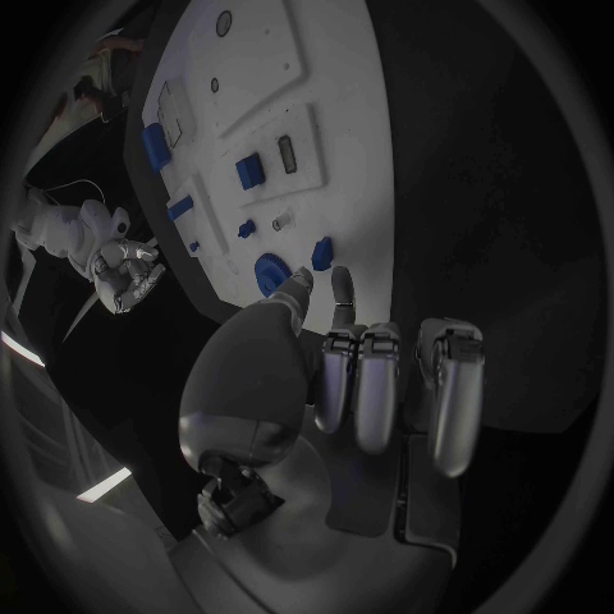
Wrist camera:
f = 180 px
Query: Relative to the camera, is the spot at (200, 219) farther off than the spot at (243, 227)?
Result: yes
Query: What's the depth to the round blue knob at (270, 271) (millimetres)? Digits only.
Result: 213
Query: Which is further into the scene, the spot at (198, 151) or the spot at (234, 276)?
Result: spot at (234, 276)
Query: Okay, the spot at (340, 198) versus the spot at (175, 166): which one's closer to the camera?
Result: spot at (340, 198)
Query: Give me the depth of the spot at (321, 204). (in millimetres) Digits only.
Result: 138
